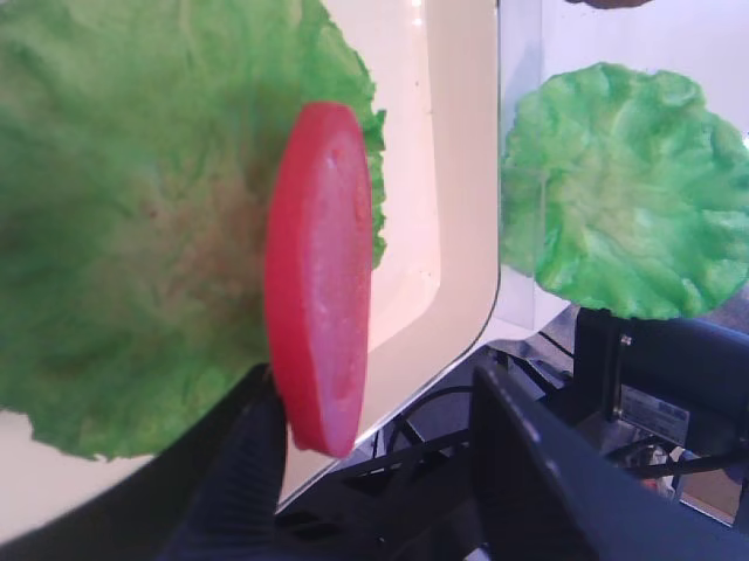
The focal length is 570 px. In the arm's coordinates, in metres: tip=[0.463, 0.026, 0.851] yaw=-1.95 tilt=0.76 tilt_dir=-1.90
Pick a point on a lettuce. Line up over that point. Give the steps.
Lettuce: pixel (130, 210)
Where the gripper would land: (347, 368)
Offset right in the image ≈ -0.027 m
Offset up in the image ≈ 0.033 m
Image right, in the arm's axes = (cos(yaw), sin(yaw)) = (cos(-1.95), sin(-1.95)) = (-0.370, -0.929)
Image up, in the arm's axes = (-sin(yaw), cos(yaw)) = (0.929, -0.370)
Move = offset right * image right + offset up * image up = -0.027 * (-0.370, -0.929) + 0.033 * (0.929, -0.370) = (0.041, 0.013) m
New position = tip + move = (0.463, 0.026) + (0.041, 0.013) = (0.504, 0.039) m
Distance to move = sqrt(0.041^2 + 0.013^2) = 0.043 m
Lined up already (within 0.02 m)? 0.043 >= 0.02, so no
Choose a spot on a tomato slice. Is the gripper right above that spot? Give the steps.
Tomato slice: pixel (318, 275)
Where the gripper would land: (347, 368)
Offset right in the image ≈ -0.013 m
Offset up in the image ≈ 0.028 m
Image right, in the arm's axes = (cos(yaw), sin(yaw)) = (cos(-1.95), sin(-1.95)) = (-0.370, -0.929)
Image up, in the arm's axes = (-sin(yaw), cos(yaw)) = (0.929, -0.370)
Move = offset right * image right + offset up * image up = -0.013 * (-0.370, -0.929) + 0.028 * (0.929, -0.370) = (0.031, 0.002) m
New position = tip + move = (0.463, 0.026) + (0.031, 0.002) = (0.494, 0.028) m
Distance to move = sqrt(0.031^2 + 0.002^2) = 0.031 m
Lined up (within 0.02 m)? 0.031 >= 0.02, so no
